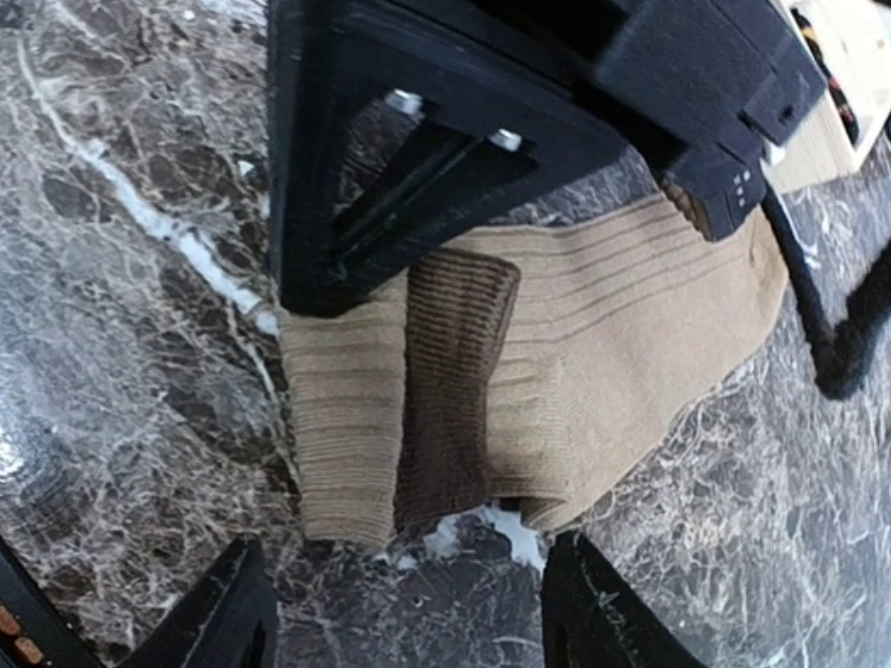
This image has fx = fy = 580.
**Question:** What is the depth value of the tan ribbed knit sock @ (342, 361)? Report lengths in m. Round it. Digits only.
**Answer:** 0.13

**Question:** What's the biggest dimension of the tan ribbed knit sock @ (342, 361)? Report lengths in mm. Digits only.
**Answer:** 52

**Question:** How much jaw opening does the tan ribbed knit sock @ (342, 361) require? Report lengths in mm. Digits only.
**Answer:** 25

